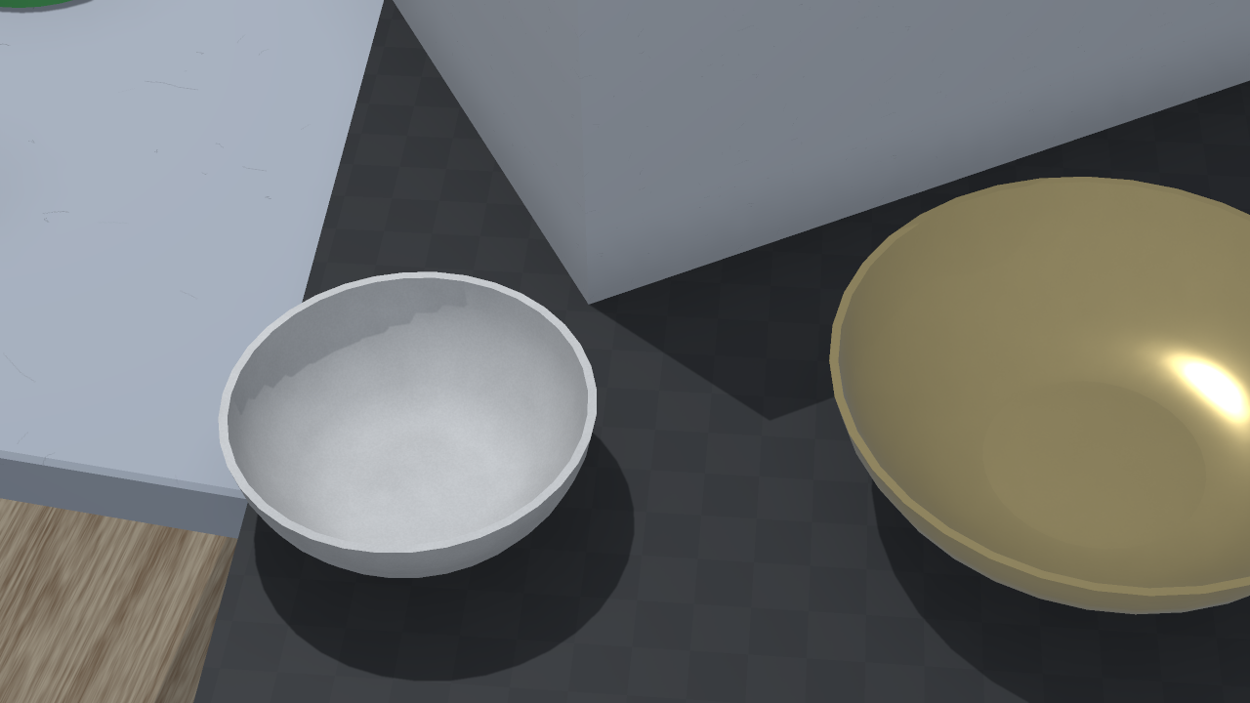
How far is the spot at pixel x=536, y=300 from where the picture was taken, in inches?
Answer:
32.1 inches from the camera.
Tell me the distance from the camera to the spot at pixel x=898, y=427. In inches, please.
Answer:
29.4 inches from the camera.
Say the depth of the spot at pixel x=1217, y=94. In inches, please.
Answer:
Around 35.2 inches.
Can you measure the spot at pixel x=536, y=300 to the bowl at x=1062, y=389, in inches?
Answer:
Around 7.8 inches.
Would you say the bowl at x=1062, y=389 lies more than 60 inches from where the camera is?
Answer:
No.
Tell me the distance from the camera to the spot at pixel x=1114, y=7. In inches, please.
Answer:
Depth: 32.7 inches.
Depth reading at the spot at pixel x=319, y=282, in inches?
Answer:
I'd say 32.4 inches.
